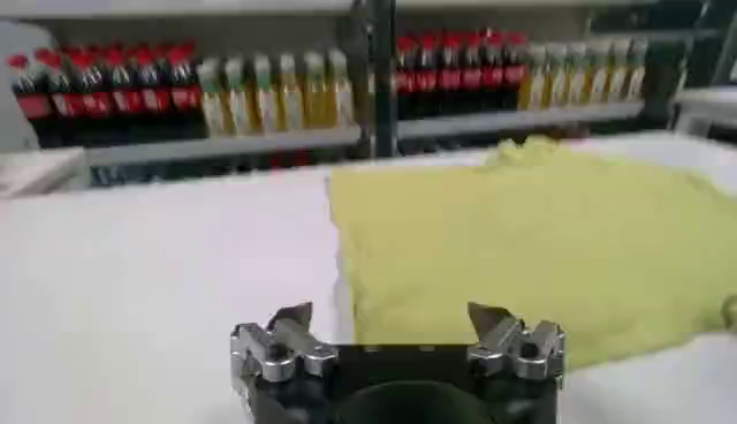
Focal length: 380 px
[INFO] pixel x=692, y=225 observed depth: 41.2 cm
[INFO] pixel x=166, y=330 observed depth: 29.7 cm
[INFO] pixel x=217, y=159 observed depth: 129.5 cm
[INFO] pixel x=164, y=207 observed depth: 50.3 cm
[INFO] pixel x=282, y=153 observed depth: 127.1 cm
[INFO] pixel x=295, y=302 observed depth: 32.3 cm
